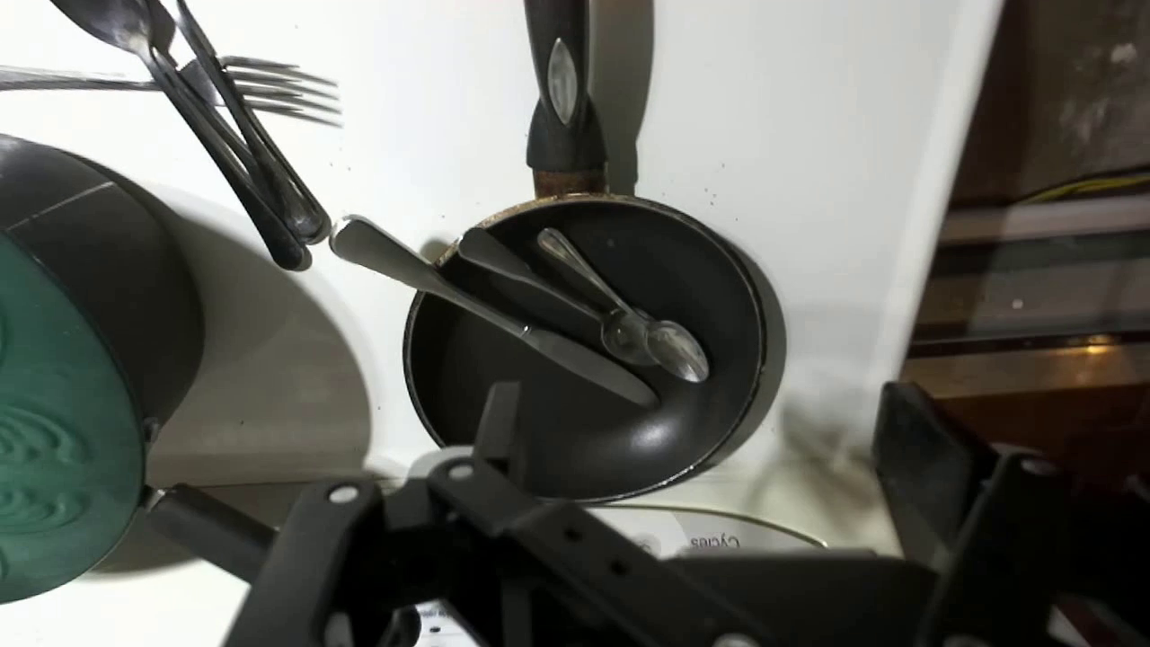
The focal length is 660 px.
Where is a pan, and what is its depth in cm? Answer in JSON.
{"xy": [101, 317], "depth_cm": 26.8}
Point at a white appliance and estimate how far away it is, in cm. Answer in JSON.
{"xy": [812, 95], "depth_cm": 34.7}
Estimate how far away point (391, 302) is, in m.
0.388
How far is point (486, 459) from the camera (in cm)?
12.5
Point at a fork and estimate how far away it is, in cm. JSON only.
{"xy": [281, 91], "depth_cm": 33.1}
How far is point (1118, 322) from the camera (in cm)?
141.1
